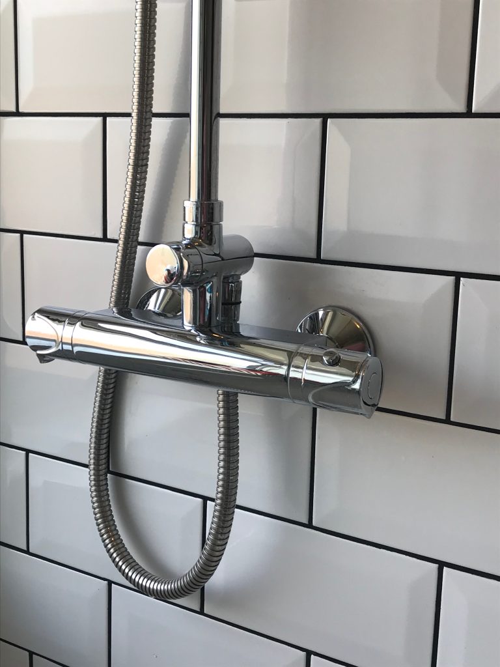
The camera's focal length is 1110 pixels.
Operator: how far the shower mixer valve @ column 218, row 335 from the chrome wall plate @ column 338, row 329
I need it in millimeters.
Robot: Roughly 103 mm.
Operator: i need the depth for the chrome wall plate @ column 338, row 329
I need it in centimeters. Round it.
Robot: Roughly 83 cm.
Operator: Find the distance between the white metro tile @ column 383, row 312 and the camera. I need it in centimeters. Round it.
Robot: Roughly 83 cm.
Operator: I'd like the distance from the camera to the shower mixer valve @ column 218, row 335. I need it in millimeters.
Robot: Roughly 781 mm.
